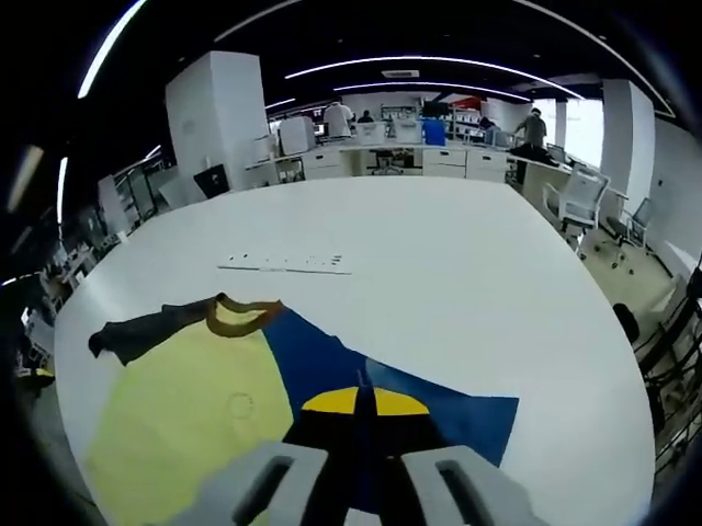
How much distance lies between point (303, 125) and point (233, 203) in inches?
61.71

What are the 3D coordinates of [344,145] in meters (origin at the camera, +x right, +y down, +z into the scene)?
(-0.181, -1.402, 2.082)

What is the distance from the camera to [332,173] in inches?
81.51

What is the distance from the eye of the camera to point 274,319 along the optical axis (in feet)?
0.896

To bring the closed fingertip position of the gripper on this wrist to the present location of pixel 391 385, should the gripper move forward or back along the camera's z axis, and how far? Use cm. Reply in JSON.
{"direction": "forward", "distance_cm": 7.2}

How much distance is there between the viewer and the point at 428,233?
1.396 feet

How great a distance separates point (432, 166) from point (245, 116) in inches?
93.58

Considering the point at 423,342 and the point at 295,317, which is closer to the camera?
the point at 423,342

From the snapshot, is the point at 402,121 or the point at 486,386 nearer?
the point at 486,386

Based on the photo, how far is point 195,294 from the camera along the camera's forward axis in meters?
0.347

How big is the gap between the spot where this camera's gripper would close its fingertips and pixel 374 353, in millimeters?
108

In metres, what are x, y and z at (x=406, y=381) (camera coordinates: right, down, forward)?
(0.041, 0.095, 0.201)

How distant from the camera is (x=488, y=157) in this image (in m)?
1.644

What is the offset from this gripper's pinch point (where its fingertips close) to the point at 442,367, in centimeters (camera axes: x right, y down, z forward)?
(6.9, 3.1, 8.3)

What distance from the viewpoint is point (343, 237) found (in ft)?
1.454

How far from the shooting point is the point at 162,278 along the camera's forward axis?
1.354 feet

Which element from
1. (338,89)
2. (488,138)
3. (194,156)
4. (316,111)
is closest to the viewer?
(194,156)

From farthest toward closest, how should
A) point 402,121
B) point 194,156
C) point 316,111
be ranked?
point 316,111 > point 194,156 > point 402,121

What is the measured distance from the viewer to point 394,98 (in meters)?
4.780

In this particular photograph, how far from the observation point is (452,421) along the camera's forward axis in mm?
163

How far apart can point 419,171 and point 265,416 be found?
426.3cm

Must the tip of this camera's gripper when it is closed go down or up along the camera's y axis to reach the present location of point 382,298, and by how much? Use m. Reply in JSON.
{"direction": "up", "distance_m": 0.033}

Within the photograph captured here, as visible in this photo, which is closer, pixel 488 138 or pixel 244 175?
pixel 244 175

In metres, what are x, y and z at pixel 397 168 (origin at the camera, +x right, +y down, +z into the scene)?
(0.657, -2.120, 3.934)

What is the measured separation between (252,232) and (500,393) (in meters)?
0.582

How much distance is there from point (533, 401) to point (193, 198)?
2.197m

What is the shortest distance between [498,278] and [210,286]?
1.602 feet
